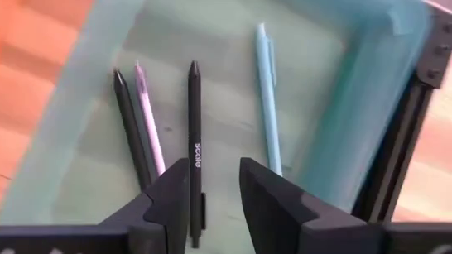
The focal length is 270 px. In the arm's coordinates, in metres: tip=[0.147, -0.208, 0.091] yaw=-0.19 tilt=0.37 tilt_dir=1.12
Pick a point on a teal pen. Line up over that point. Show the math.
Teal pen: pixel (264, 42)
Spot straight below the gripper: (193, 146)
Gap right in the image ≈ 0.058 m
Gap up in the image ≈ 0.084 m
Image right, in the arm's axes = (cos(yaw), sin(yaw)) = (cos(-0.19), sin(-0.19)) = (0.982, -0.189)
Image up, in the arm's axes = (-sin(yaw), cos(yaw)) = (0.189, 0.982)
Move = gap right × image right + gap up × image up = 0.058 × (0.982, -0.189) + 0.084 × (0.189, 0.982) = (0.073, 0.072) m
New position = tip + move = (0.147, -0.208) + (0.073, 0.072) = (0.220, -0.136) m
Length of the move = √(0.073² + 0.072²) = 0.103 m
Already lined up (within 0.02 m)? 0.103 ≥ 0.02, so no
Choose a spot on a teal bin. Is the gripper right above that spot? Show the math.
Teal bin: pixel (345, 19)
Spot straight below the gripper: (193, 146)
Gap right in the image ≈ 0.128 m
Gap up in the image ≈ 0.106 m
Image right, in the arm's axes = (cos(yaw), sin(yaw)) = (cos(-0.19), sin(-0.19)) = (0.982, -0.189)
Image up, in the arm's axes = (-sin(yaw), cos(yaw)) = (0.189, 0.982)
Move = gap right × image right + gap up × image up = 0.128 × (0.982, -0.189) + 0.106 × (0.189, 0.982) = (0.146, 0.080) m
New position = tip + move = (0.147, -0.208) + (0.146, 0.080) = (0.293, -0.128) m
Length of the move = √(0.146² + 0.080²) = 0.166 m
Lined up (within 0.02 m)? 0.166 ≥ 0.02, so no
